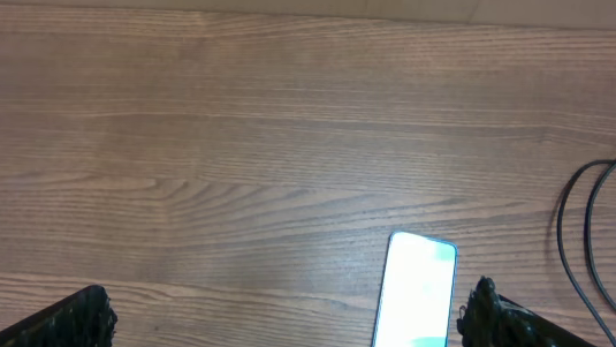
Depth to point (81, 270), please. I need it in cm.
Roughly 41.6cm
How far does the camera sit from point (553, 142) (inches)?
Roughly 18.9in
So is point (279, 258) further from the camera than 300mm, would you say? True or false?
True
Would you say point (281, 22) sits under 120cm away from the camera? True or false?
True
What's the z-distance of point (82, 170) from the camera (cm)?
Roughly 45.4cm
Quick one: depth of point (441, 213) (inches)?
Roughly 17.6in
